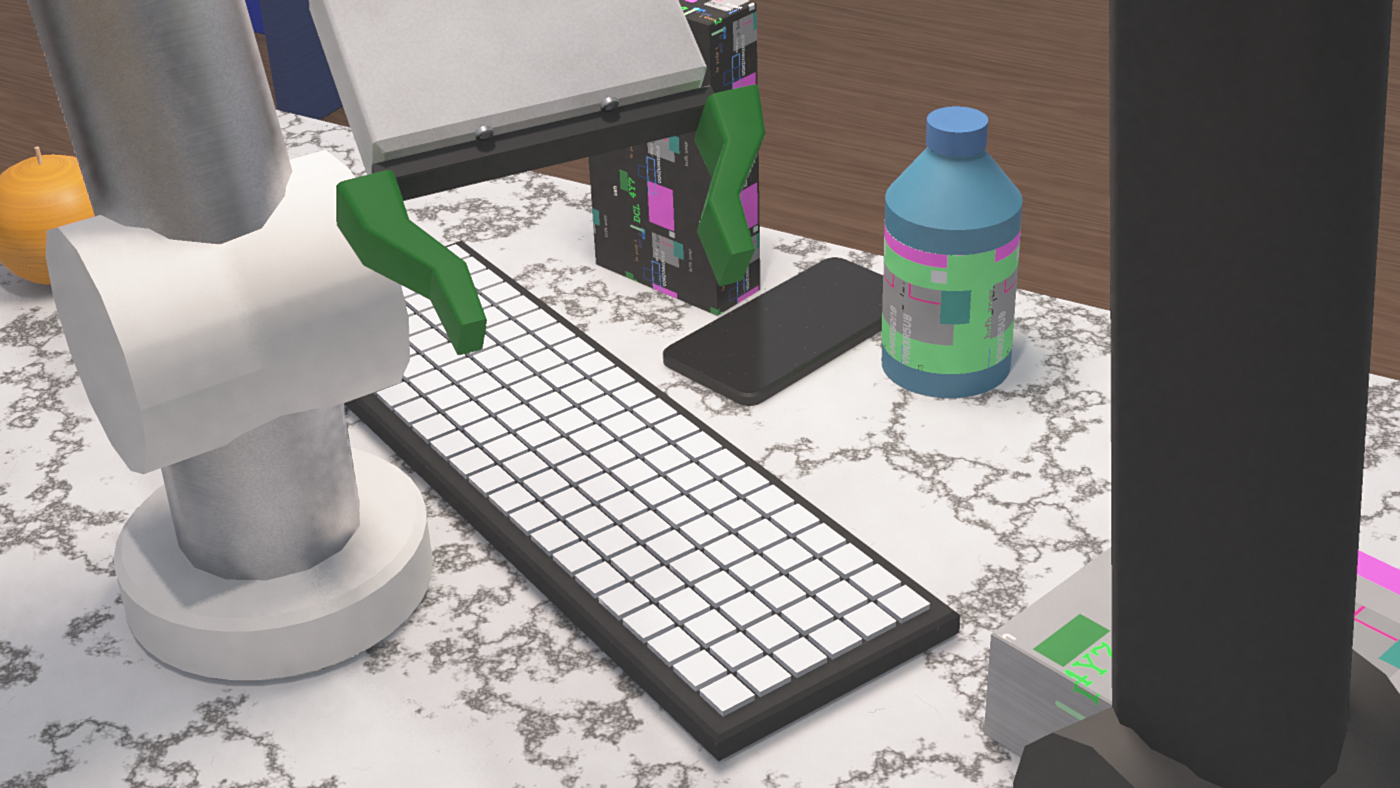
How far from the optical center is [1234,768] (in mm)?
506

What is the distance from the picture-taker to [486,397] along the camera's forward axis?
961 millimetres

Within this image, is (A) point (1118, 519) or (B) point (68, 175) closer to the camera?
(A) point (1118, 519)

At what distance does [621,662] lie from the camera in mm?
804

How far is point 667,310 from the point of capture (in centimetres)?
106.2

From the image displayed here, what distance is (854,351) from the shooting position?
1.020 meters

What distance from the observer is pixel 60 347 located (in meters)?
1.049

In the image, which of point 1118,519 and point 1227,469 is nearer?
point 1227,469

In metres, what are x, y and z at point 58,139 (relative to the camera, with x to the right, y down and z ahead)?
(-1.034, -0.410, 3.034)

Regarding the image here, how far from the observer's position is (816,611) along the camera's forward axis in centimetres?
81.1

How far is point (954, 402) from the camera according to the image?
975 millimetres

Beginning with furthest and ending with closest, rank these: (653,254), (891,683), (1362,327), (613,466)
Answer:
(653,254)
(613,466)
(891,683)
(1362,327)

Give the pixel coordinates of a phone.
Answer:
(783, 332)

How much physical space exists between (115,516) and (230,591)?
13.8 cm

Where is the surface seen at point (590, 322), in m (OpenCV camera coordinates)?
(-0.061, -0.040, 1.054)

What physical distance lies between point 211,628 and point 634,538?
19.2cm

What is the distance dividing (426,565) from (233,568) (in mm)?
87

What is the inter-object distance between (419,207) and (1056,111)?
200.5cm
